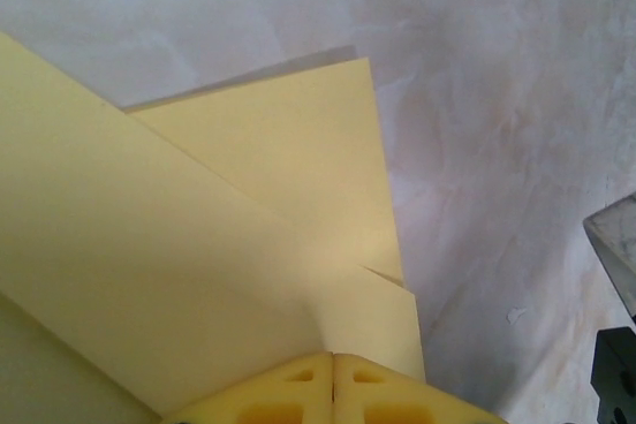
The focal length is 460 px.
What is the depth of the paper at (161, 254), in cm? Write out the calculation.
Physical span ≈ 3.3 cm
Edge pixels: (93, 362), (213, 174)
Span in pixels = √((213 − 93)² + (362 − 174)²) = 223 px
Distance = focal length × physical span ÷ span in pixels = 460 × 3.3 ÷ 223 = 6.8 cm
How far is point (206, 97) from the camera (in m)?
0.07
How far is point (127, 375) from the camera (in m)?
0.07
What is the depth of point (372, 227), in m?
0.10
